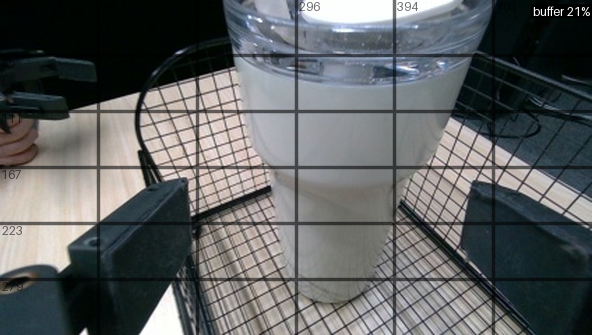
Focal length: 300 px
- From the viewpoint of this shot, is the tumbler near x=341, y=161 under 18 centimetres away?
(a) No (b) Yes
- (b)
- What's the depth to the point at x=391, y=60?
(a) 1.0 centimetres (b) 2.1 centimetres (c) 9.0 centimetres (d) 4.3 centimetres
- (c)
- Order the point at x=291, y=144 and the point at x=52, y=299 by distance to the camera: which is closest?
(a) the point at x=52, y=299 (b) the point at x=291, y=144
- (a)
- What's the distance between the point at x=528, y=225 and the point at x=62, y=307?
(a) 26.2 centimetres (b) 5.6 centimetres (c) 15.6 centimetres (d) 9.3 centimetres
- (d)
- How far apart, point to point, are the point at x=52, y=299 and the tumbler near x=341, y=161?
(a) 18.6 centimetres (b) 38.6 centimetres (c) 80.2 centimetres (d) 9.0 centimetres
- (d)
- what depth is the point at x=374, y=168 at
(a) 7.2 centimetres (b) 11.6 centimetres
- (b)
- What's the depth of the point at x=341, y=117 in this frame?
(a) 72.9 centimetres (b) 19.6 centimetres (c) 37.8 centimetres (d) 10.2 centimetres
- (d)
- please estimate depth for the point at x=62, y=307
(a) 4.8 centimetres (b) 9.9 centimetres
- (a)
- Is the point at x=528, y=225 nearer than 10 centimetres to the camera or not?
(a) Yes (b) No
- (a)
